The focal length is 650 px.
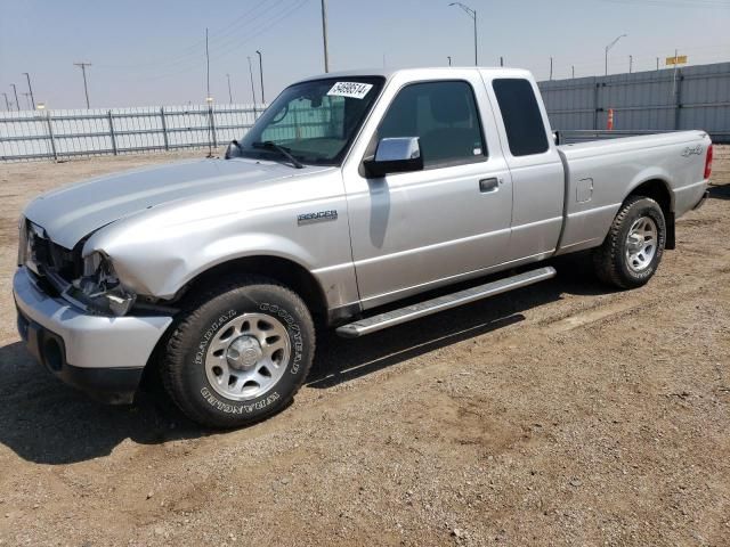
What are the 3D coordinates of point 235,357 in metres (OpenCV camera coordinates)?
(-0.73, 0.47, 3.68)

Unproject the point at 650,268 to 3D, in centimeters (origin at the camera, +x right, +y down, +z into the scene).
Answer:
(271, -5, 617)

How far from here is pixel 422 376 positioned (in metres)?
4.39

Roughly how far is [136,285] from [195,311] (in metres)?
0.34

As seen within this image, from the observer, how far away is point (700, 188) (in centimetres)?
647

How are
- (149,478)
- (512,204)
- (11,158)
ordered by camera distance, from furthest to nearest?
1. (11,158)
2. (512,204)
3. (149,478)

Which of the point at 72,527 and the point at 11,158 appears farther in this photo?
the point at 11,158

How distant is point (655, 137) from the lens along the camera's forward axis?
595cm

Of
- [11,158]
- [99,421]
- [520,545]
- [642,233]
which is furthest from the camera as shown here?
[11,158]

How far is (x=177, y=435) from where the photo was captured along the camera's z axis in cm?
373

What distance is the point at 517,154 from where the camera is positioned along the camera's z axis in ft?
15.9

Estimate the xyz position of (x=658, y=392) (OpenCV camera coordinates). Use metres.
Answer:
(1.81, 0.73, 4.01)

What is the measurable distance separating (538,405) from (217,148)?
103 feet

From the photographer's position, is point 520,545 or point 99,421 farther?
point 99,421

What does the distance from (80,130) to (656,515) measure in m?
33.4

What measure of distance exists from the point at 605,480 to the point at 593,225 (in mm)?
2874

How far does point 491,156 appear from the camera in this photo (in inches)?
184

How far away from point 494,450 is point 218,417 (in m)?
1.52

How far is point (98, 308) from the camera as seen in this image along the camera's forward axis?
332 centimetres

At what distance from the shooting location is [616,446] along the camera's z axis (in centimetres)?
343

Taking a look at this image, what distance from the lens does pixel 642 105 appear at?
78.9ft

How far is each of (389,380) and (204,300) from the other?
1.45 m

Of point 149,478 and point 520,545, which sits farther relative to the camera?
point 149,478
